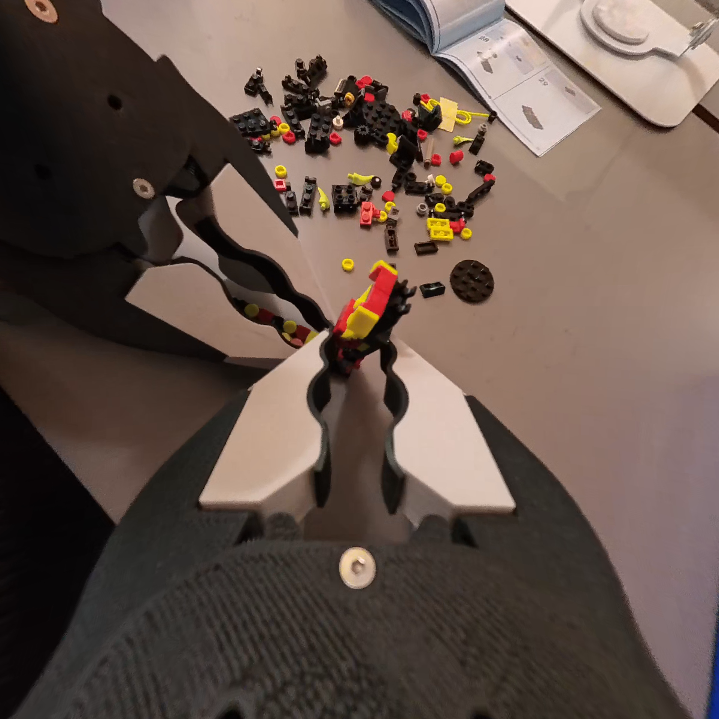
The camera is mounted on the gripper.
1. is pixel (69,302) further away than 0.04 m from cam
yes
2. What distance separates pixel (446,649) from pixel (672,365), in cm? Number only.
28.6
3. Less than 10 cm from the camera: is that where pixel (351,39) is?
no
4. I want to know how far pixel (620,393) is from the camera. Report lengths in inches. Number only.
8.3
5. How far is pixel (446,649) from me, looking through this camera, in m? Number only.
0.042
